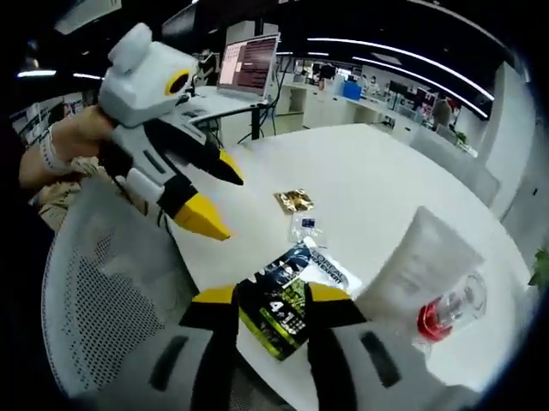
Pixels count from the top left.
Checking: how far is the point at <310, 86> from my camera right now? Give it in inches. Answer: 109.6 inches
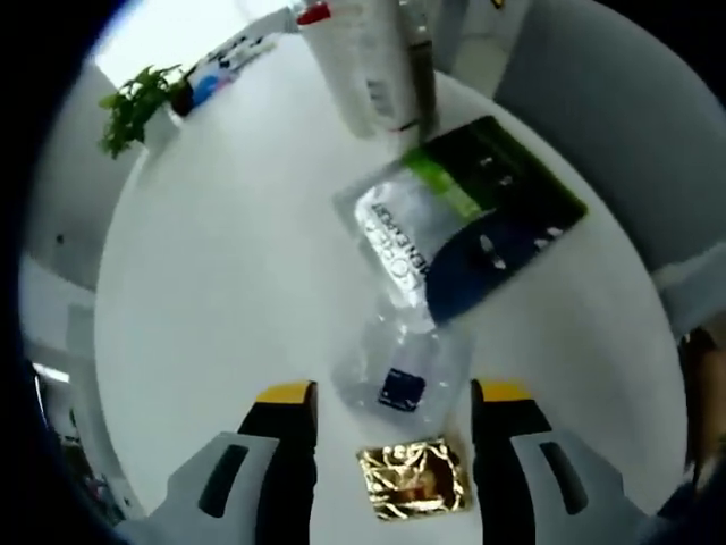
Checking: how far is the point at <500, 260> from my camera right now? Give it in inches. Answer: 5.2 inches
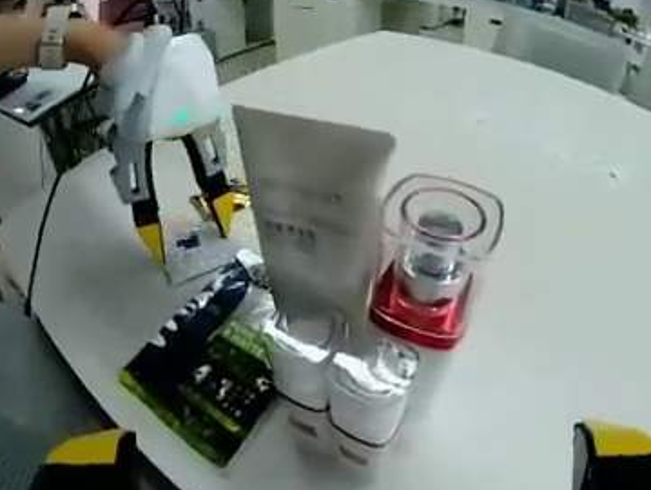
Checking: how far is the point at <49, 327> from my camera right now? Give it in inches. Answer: 11.1 inches
